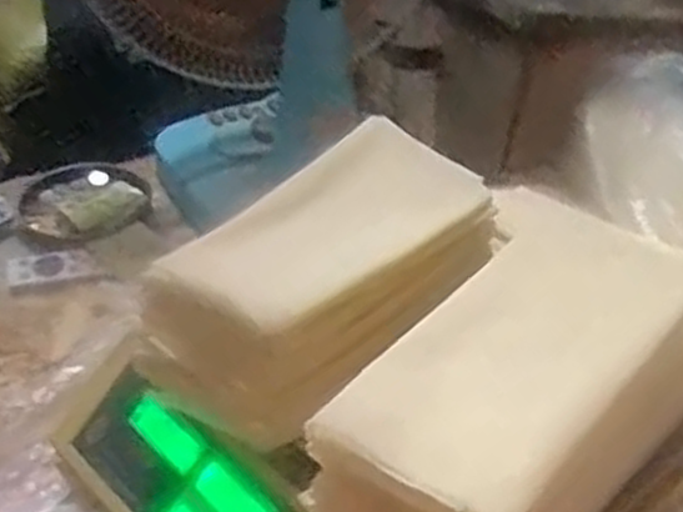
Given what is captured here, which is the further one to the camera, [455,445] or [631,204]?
[631,204]

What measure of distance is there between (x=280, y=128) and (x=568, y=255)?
516 mm

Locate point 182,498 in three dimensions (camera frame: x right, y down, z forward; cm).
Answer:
(-10.3, 15.7, 61.8)

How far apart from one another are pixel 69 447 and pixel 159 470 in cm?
9.3

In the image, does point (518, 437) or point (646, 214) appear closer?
point (518, 437)

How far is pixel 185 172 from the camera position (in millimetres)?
1011

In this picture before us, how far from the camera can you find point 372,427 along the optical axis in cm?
46.2

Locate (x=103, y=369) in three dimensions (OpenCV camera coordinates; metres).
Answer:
(-0.176, 0.083, 0.703)

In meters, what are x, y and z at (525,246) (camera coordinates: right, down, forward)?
(0.117, -0.006, 0.620)

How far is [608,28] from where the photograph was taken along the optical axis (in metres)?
0.994

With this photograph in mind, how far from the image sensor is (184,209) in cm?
101.1

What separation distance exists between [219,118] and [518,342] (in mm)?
671

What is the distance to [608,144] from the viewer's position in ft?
3.043

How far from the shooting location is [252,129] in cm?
106.9

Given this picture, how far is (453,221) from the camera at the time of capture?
675mm

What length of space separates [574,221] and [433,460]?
0.903 ft

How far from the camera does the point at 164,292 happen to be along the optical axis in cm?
57.6

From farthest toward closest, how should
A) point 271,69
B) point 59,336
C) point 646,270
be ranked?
point 271,69 → point 59,336 → point 646,270

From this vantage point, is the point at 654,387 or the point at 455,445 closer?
the point at 455,445

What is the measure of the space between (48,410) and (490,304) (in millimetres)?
368

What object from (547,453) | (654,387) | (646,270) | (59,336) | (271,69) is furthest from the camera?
(271,69)

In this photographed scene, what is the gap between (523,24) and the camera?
39.90 inches

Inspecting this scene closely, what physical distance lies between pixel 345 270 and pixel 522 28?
51.0cm
